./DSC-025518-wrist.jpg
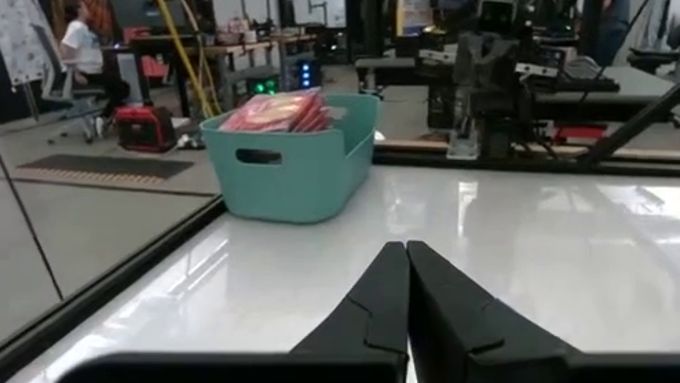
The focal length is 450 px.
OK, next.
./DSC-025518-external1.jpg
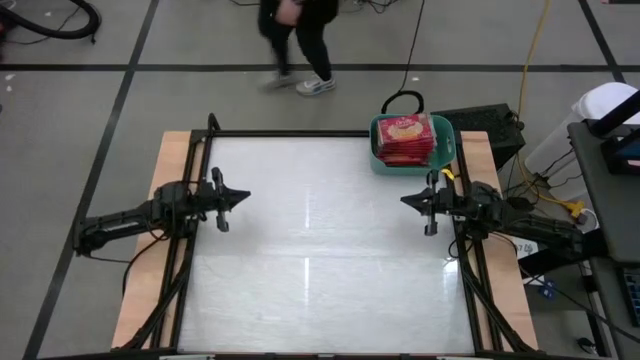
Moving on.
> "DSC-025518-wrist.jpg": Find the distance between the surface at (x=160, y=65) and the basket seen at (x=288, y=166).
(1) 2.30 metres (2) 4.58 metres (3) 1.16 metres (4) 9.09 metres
(2) 4.58 metres
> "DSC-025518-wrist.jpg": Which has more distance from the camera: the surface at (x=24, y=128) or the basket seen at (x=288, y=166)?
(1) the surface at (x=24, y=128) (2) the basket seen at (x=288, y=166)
(1) the surface at (x=24, y=128)
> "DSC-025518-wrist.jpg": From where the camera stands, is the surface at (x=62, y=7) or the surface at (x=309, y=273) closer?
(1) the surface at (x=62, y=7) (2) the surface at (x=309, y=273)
(2) the surface at (x=309, y=273)
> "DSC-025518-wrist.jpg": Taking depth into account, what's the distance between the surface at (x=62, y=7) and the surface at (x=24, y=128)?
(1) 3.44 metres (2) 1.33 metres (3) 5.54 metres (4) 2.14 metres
(2) 1.33 metres
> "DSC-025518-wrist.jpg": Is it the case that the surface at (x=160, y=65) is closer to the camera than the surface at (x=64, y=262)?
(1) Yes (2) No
(2) No
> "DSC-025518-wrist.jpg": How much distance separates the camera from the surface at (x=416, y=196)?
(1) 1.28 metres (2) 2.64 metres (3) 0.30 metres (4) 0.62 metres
(4) 0.62 metres
